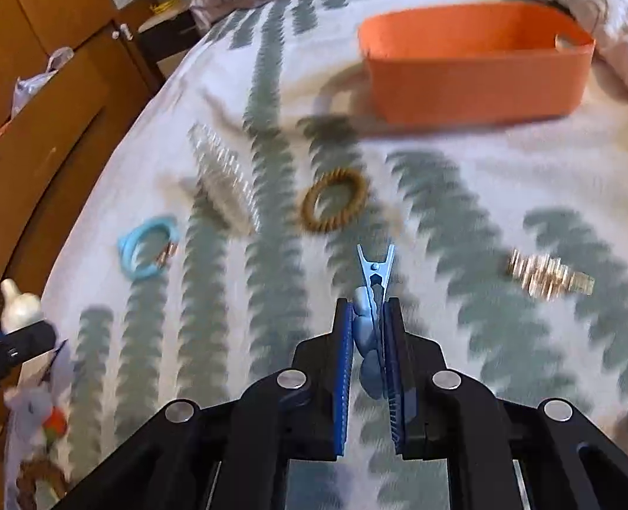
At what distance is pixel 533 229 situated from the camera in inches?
7.69

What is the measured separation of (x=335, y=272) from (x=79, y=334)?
0.255 meters

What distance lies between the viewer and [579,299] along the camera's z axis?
0.529 ft

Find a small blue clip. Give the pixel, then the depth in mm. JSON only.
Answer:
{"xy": [373, 289], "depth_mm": 138}

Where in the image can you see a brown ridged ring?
(335, 198)

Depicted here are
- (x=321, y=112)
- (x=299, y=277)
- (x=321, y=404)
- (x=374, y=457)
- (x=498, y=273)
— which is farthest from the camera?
(x=321, y=112)

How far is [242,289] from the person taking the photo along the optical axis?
262mm

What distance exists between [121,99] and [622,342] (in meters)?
1.692

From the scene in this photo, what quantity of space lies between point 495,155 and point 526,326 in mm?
144

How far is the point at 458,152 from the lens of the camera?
0.849 ft

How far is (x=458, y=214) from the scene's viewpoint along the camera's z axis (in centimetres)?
21.8

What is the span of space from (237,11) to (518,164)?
83.8 cm

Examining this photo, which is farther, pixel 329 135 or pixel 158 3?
pixel 158 3

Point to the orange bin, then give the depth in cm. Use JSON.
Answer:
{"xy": [475, 82], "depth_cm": 22.6}

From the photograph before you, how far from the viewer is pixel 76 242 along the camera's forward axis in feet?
1.277

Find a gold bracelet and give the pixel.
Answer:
[549,280]

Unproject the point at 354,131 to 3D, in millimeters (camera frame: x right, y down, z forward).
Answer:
(35, -110, 311)

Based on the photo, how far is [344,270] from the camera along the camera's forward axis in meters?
0.235

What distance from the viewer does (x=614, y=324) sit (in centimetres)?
14.5

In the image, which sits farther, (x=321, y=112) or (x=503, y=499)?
(x=321, y=112)

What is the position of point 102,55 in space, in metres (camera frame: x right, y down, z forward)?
(-0.915, -0.779, 1.167)
